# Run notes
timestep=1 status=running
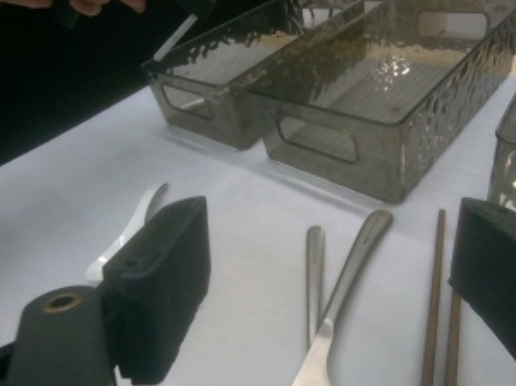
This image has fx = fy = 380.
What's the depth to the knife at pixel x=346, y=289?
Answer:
approximately 0.237 metres
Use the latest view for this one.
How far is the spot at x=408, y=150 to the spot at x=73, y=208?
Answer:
approximately 0.332 metres
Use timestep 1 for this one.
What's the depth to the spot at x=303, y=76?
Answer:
approximately 0.378 metres
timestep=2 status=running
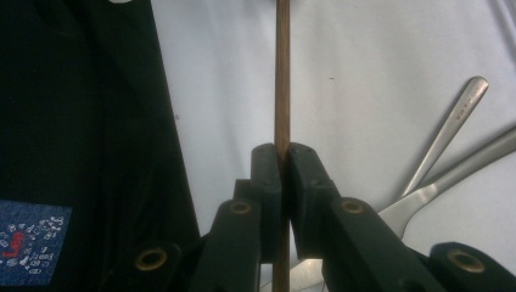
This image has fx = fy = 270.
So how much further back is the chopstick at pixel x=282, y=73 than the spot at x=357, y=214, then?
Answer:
approximately 0.029 metres
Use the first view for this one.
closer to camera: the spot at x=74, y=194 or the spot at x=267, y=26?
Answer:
the spot at x=74, y=194
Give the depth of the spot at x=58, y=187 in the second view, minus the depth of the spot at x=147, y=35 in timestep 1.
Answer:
-0.542 metres
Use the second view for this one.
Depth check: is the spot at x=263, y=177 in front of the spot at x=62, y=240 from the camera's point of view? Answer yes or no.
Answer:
yes
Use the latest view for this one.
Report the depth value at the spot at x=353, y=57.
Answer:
approximately 0.183 metres
